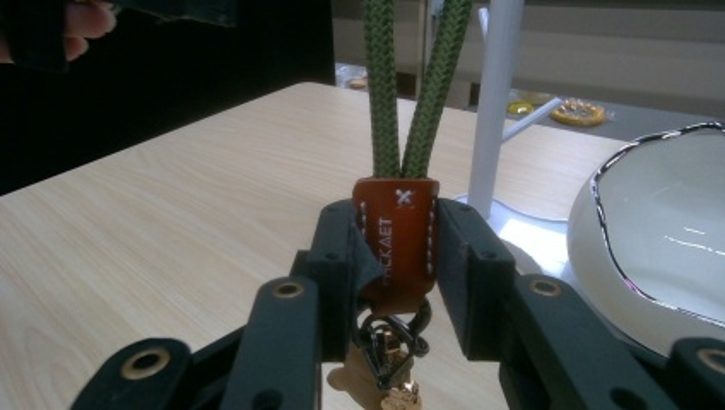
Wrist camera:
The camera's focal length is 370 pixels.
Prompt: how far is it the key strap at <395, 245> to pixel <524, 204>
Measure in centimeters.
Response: The distance is about 30.6 centimeters.

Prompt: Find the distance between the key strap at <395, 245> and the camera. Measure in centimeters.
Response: Around 8.3 centimeters.

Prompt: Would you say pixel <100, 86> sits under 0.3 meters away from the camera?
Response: No.

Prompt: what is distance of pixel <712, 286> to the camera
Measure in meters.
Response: Somewhere near 0.217 meters.

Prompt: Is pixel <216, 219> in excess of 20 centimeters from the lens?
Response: Yes.

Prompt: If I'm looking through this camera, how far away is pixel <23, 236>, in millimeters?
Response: Its depth is about 330 millimeters.

